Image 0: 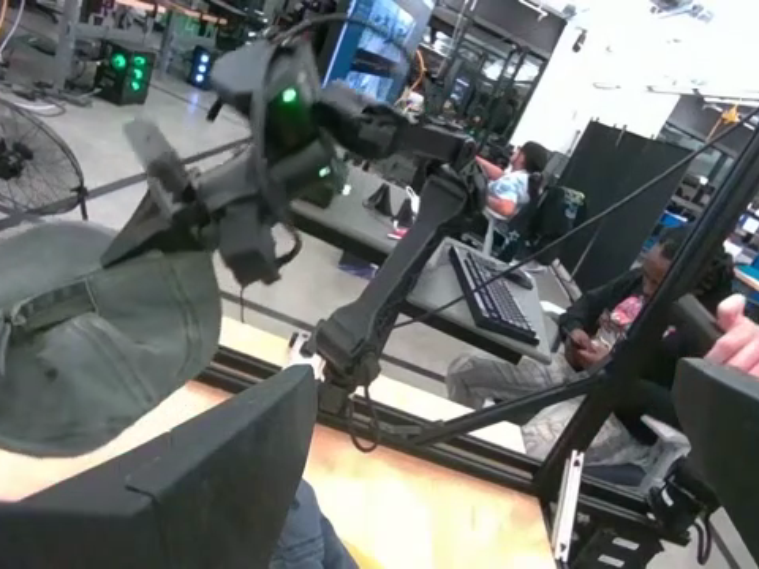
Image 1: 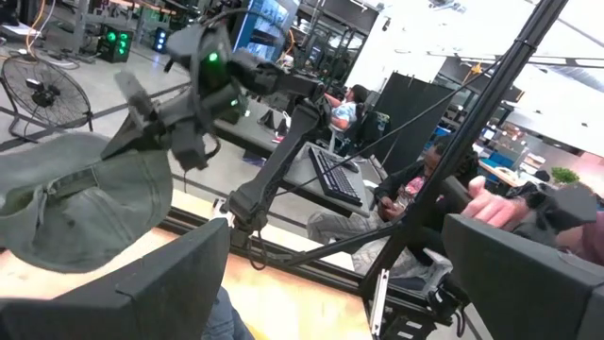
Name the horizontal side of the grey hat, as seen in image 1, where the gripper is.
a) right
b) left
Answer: a
